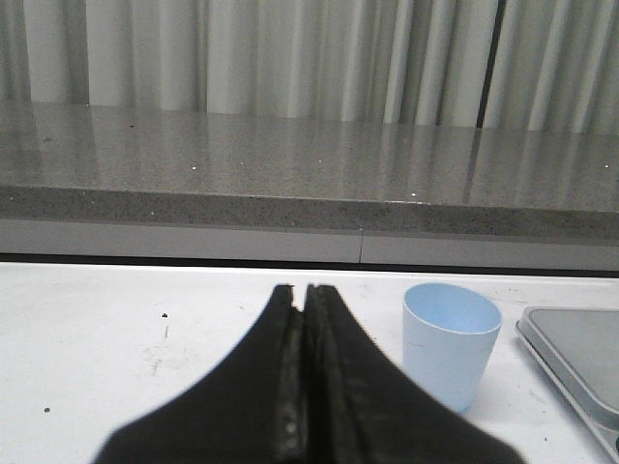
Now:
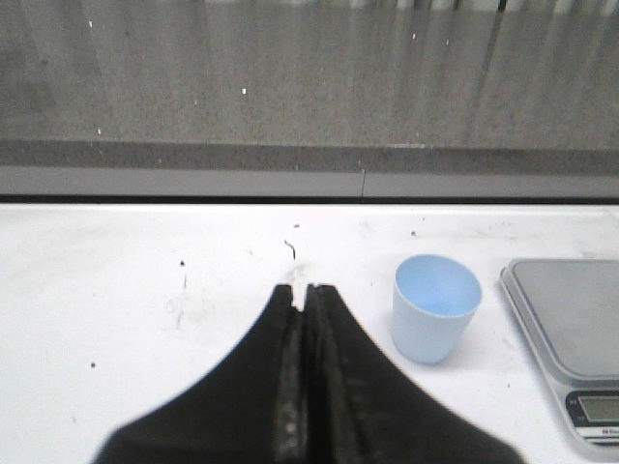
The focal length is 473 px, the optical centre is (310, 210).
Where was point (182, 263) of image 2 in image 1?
[164, 315]
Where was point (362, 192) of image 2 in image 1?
[359, 258]
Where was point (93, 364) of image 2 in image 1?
[47, 409]
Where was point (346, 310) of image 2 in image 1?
on the gripper
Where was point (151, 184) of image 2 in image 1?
[139, 241]
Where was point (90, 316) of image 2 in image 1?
[52, 361]
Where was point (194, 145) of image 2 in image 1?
[189, 197]
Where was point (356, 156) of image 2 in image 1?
[354, 213]
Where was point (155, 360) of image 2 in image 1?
[122, 405]
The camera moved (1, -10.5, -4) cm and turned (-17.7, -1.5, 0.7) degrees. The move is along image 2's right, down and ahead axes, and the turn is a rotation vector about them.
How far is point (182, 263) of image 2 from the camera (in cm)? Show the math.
In image 1: (164, 315)
Lens distortion: small
Without the rotation = (164, 315) rotated by (17.7, 1.5, -0.7) degrees = (181, 169)
Shift in y = 169 - 263 = -94 px
Pixels from centre = 169 - 210 = -41 px
Depth = (focal length * move down - pixels from centre * move ahead) / shift = (473 * (-10.5) - (-41) * (-4)) / (-94) = (-4966.5 - 164) / (-94) = -5130.5 / (-94) = 54.6 cm
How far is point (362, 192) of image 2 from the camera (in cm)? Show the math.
In image 1: (359, 258)
Lens distortion: small
Without the rotation = (359, 258) rotated by (17.7, 1.5, -0.7) degrees = (372, 109)
Shift in y = 109 - 192 = -83 px
Pixels from centre = 109 - 210 = -101 px
Depth = (focal length * move down - pixels from centre * move ahead) / shift = (473 * (-10.5) - (-101) * (-4)) / (-83) = (-4966.5 - 404) / (-83) = -5370.5 / (-83) = 64.7 cm
